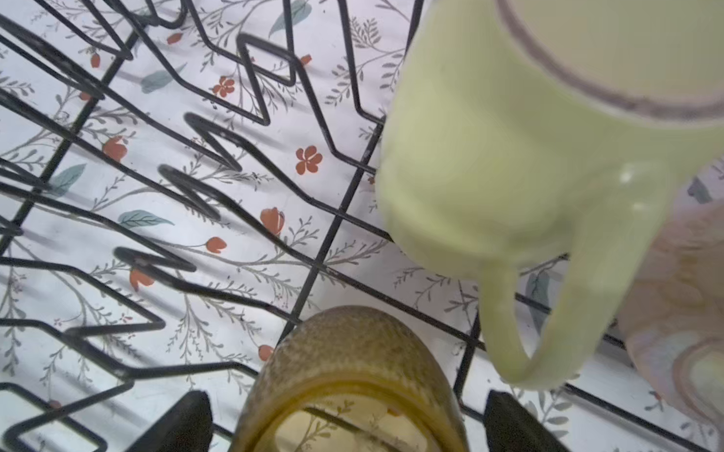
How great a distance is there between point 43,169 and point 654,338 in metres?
0.317

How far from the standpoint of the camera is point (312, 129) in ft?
0.636

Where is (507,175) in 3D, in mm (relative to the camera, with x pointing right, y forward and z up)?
(31, 72, 10)

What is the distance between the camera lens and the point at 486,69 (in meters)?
0.063

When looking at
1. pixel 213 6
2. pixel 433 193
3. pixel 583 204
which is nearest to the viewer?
pixel 583 204

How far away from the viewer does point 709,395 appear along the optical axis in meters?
0.116

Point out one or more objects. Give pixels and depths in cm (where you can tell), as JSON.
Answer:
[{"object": "pale yellow-green mug", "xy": [518, 142], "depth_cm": 6.6}, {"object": "amber tumbler", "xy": [349, 385]}]

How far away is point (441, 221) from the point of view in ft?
0.313

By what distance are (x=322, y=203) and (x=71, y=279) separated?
0.143m

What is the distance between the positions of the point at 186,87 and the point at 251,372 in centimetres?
16.3

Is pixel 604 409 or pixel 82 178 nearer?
pixel 604 409

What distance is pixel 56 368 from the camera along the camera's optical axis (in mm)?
165

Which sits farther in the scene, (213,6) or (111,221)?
(213,6)

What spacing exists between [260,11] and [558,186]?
0.217 meters

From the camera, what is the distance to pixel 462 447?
0.067 meters

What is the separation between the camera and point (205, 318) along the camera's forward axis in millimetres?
171

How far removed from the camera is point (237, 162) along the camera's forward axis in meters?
0.190

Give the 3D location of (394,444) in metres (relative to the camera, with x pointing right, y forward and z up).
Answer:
(0.015, 0.159, -0.098)
